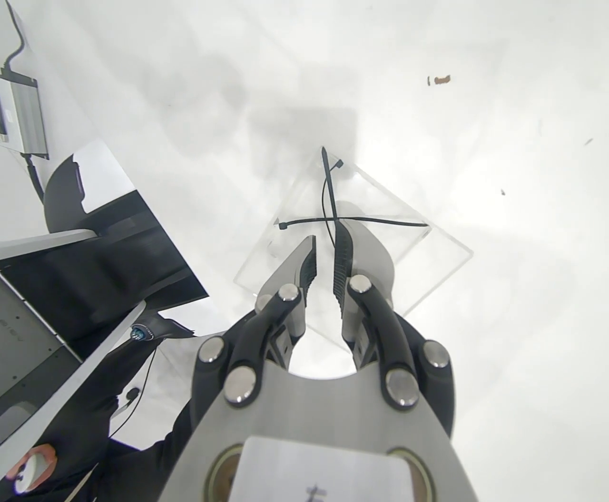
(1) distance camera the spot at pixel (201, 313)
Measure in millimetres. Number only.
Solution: 622
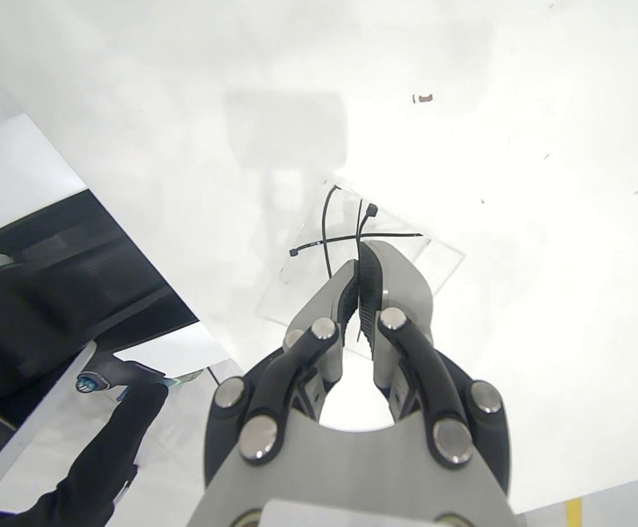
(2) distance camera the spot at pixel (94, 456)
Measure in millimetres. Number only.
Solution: 859
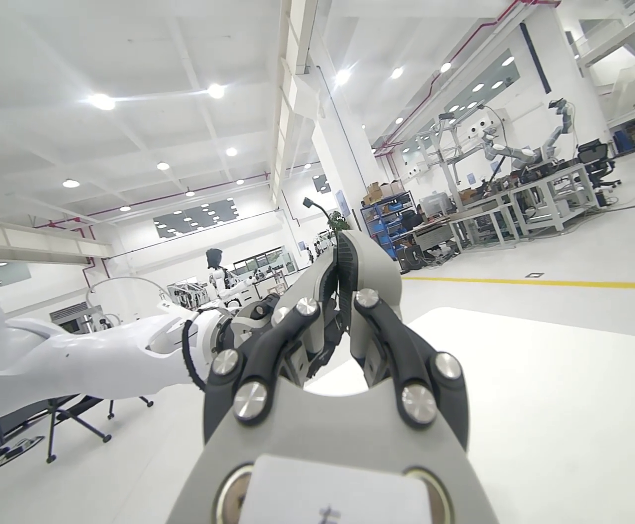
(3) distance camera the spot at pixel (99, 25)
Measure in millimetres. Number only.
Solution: 2907
